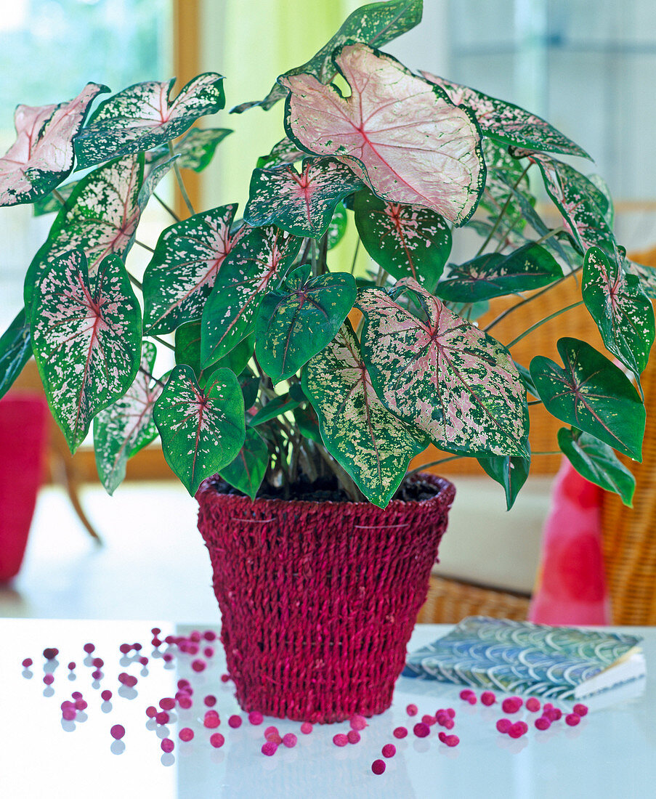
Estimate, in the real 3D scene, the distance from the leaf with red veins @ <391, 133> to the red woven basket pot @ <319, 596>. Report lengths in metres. approximately 0.307 m
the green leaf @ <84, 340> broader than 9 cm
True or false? false
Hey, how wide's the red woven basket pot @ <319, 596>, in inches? approximately 6.9 in
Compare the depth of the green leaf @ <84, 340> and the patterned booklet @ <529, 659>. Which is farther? the patterned booklet
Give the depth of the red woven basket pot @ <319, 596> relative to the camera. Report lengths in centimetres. approximately 94.4 cm
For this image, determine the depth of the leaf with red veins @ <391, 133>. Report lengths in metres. approximately 0.857 m
